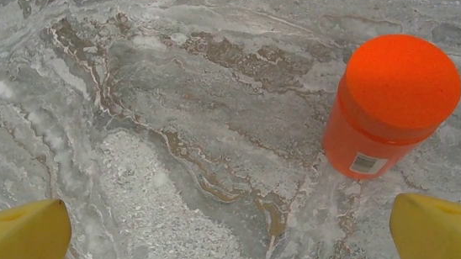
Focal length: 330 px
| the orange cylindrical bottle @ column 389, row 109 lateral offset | 7.3 cm to the right |
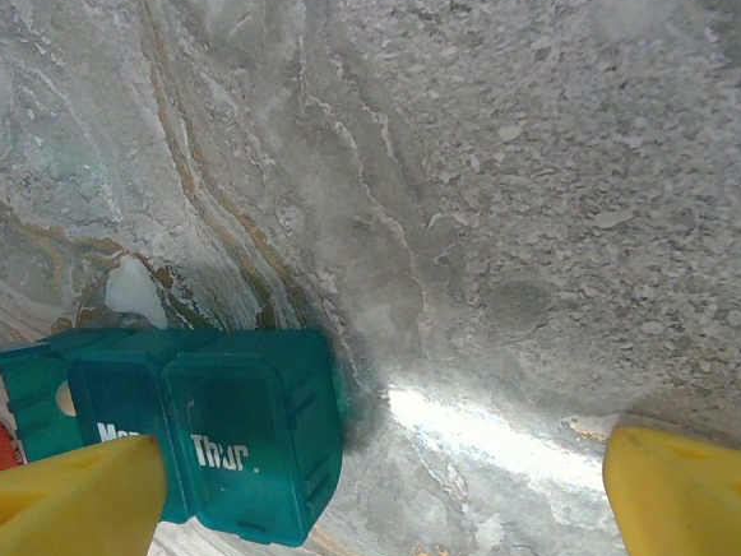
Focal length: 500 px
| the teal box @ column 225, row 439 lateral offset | 3.1 cm to the left |
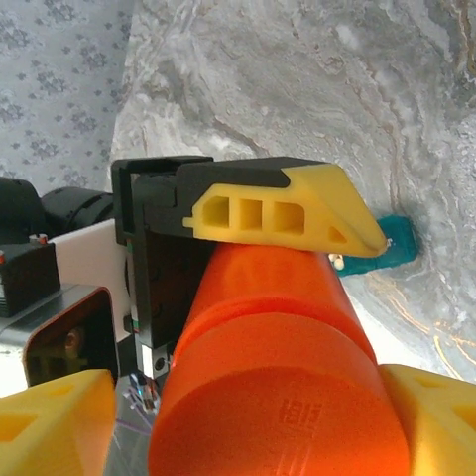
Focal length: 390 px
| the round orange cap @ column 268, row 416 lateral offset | 0.4 cm to the right |
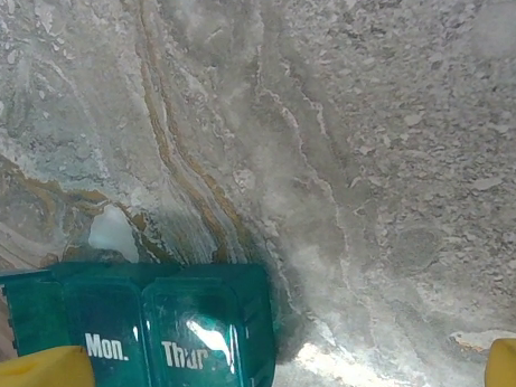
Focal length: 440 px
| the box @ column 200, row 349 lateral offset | 2.2 cm to the left |
